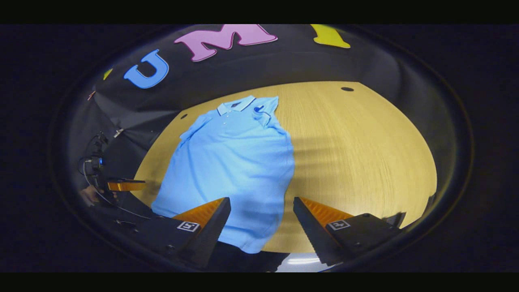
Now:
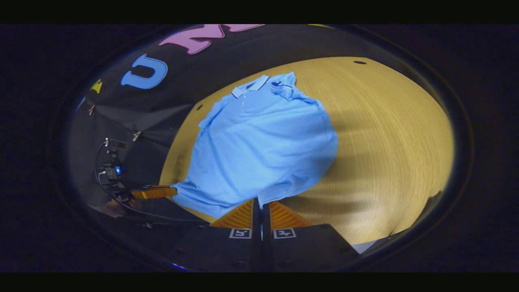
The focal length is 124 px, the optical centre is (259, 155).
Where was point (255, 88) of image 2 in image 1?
[239, 109]
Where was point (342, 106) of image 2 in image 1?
[310, 137]
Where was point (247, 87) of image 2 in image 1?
[232, 106]
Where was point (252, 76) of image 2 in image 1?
[241, 93]
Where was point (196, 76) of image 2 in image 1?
[189, 85]
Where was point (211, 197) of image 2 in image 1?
[182, 204]
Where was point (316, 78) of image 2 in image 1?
[295, 106]
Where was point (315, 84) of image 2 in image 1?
[292, 113]
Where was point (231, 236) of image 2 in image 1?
on the gripper
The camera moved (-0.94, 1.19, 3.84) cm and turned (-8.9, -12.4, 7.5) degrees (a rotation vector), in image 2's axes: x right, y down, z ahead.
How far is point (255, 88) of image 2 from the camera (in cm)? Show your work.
In image 1: (239, 109)
Lens distortion: too large to triangulate
Estimated depth ≈ 36.6 cm
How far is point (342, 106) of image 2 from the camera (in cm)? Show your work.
In image 1: (310, 137)
Lens distortion: too large to triangulate
Estimated depth ≈ 18.7 cm
